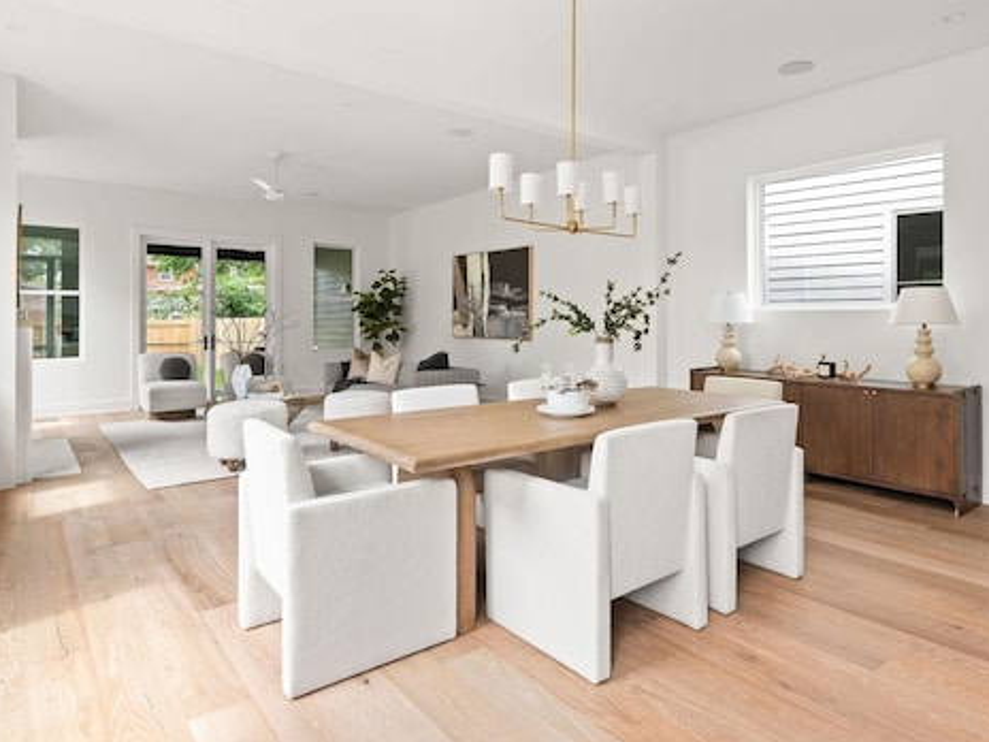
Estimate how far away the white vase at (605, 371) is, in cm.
315.0
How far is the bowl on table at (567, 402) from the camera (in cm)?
278.5
